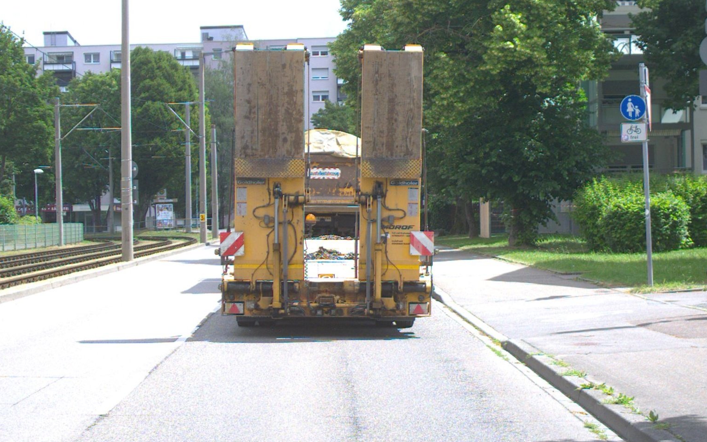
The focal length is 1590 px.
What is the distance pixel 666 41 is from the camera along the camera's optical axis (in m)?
53.7

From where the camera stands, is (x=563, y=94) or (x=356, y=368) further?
(x=563, y=94)

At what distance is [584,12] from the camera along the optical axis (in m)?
53.1

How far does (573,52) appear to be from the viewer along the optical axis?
48.8 metres

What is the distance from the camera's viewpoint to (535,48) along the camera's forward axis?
46.5m

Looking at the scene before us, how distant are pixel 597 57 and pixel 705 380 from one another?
3531 centimetres

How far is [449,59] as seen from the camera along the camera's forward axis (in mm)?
54519

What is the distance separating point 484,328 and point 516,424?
31.5ft

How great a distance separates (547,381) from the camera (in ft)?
47.5

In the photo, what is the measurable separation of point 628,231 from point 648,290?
18.1m

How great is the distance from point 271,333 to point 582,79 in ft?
116

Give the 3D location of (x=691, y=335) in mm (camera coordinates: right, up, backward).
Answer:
(3734, -1252, -17623)

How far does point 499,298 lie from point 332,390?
1366 centimetres

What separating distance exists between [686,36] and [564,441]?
4305 centimetres

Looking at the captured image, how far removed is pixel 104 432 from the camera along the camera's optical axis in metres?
10.8

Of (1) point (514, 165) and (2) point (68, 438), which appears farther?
(1) point (514, 165)

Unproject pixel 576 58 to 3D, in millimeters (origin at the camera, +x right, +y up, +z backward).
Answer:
(6781, 4913, -48544)

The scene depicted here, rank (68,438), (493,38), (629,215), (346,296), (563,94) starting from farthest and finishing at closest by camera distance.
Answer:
(563,94)
(493,38)
(629,215)
(346,296)
(68,438)

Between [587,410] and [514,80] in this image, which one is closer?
[587,410]

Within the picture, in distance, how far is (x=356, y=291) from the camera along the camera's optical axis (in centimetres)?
1862

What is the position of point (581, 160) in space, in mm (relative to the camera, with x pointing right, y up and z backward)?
(7222, 1914, -50447)

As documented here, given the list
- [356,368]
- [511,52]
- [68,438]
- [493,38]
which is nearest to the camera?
[68,438]

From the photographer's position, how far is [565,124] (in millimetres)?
51231
